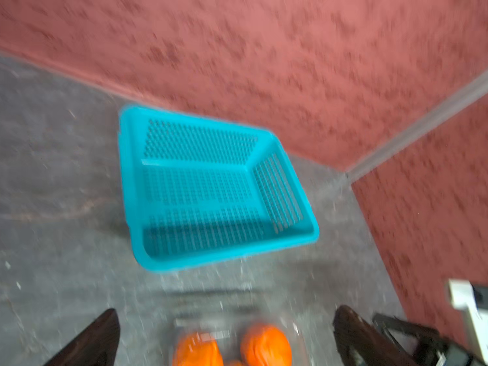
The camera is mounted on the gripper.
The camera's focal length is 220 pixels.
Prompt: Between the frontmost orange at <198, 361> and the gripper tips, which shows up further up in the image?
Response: The gripper tips are further up in the image.

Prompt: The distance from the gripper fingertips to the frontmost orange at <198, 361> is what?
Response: Close to 23.0 cm.

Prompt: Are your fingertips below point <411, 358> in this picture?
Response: No.

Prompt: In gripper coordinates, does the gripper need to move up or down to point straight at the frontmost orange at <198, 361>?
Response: Move down.

